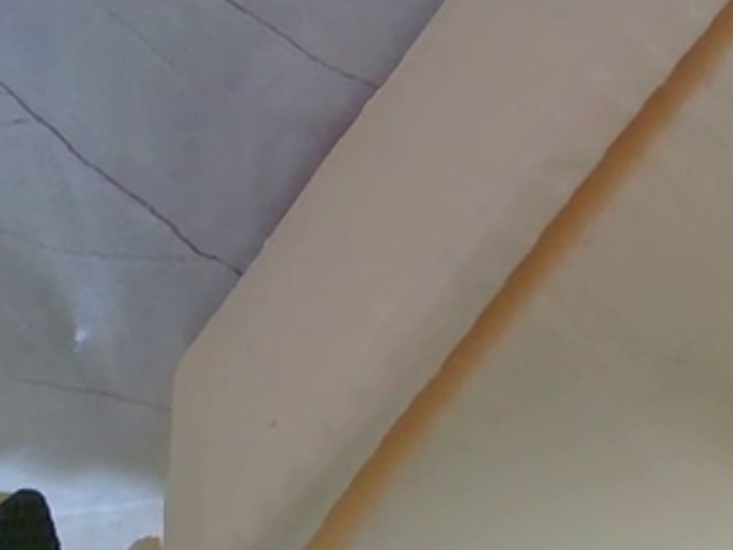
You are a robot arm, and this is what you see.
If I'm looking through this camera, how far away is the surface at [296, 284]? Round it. Somewhere near 9 centimetres.
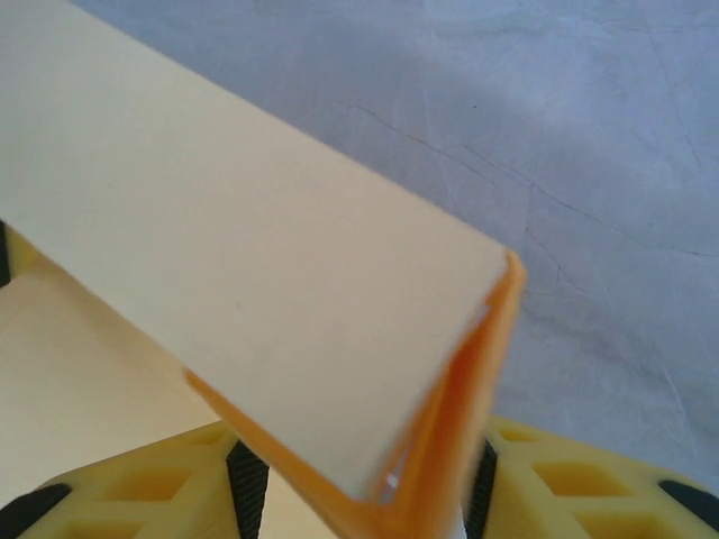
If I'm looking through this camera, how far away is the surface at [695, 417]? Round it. Somewhere near 14 centimetres.
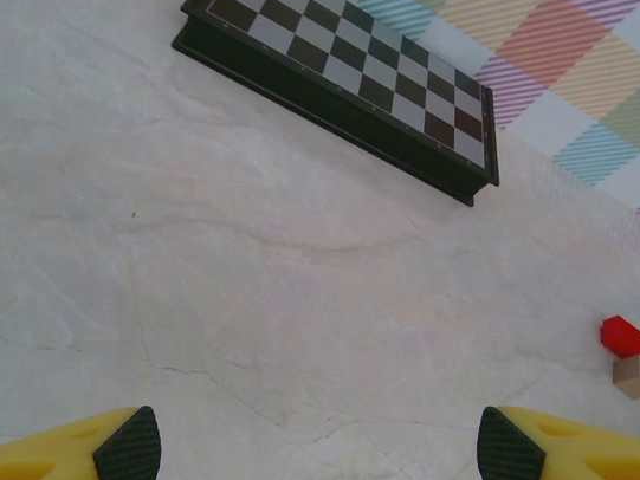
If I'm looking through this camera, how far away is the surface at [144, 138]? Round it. Somewhere near 37 centimetres.
